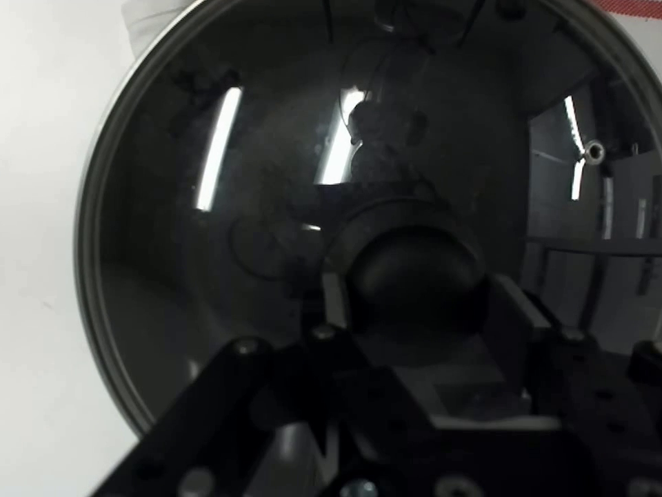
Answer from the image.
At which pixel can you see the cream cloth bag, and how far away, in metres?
I can't answer that: there isn't a cream cloth bag in the photo.
